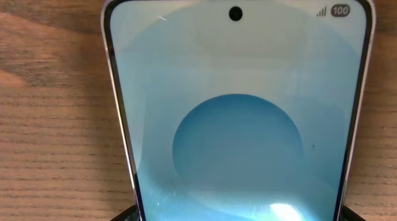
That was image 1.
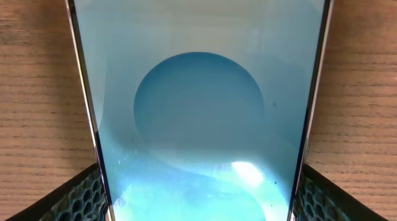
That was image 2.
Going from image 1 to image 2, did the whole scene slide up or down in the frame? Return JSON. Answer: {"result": "up"}
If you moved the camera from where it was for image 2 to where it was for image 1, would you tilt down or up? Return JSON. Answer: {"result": "up"}
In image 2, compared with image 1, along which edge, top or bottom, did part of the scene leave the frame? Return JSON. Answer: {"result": "top"}
